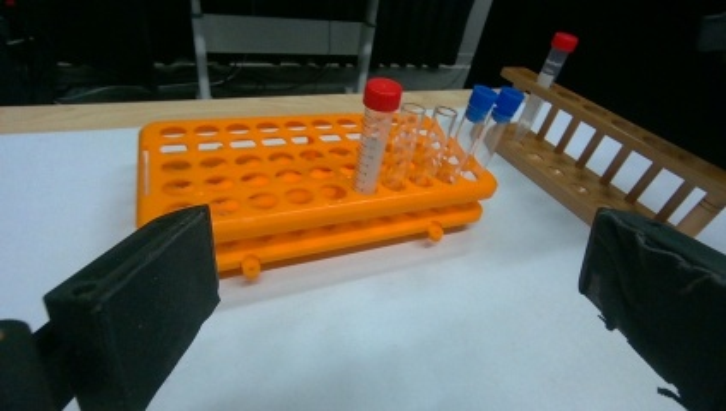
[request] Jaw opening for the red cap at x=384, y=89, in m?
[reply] About 0.020 metres across.
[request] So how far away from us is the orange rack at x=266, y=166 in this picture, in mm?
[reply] Close to 251 millimetres.
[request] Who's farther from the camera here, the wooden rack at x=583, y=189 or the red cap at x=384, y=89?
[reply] It's the wooden rack.
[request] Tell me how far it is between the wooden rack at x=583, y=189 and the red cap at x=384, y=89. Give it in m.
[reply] Around 0.271 metres.
